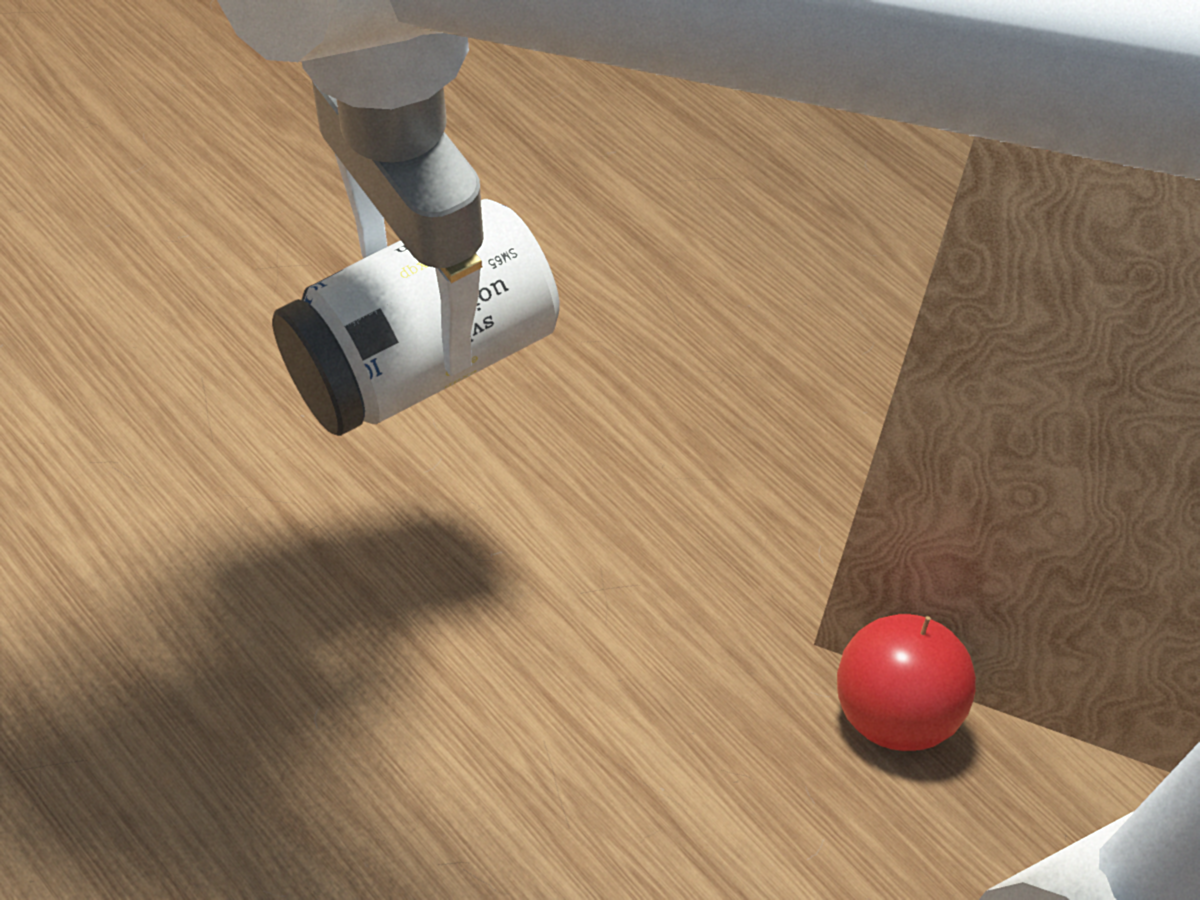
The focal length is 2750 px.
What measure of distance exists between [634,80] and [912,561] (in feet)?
2.096

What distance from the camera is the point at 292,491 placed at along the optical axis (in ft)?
4.830

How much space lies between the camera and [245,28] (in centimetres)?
110.2

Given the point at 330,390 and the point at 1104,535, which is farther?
the point at 1104,535

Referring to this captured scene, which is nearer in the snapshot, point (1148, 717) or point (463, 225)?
point (463, 225)

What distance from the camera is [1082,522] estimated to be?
4.485 feet

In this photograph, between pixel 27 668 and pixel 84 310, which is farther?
pixel 84 310

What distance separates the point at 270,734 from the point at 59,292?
0.385 m

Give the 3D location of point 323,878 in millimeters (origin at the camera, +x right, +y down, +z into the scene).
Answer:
(-125, 194, 1241)

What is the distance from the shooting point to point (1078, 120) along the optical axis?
89.5 cm

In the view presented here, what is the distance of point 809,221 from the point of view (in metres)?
1.829

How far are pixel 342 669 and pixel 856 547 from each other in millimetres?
272

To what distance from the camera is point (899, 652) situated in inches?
53.64

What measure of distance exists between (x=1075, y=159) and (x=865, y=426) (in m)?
0.392

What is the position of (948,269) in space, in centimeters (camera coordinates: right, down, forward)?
(16.7, -8.7, 131.9)

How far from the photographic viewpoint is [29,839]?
122.4cm

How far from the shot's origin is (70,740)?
4.203 ft

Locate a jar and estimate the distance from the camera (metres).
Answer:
[394, 325], 1.287 metres
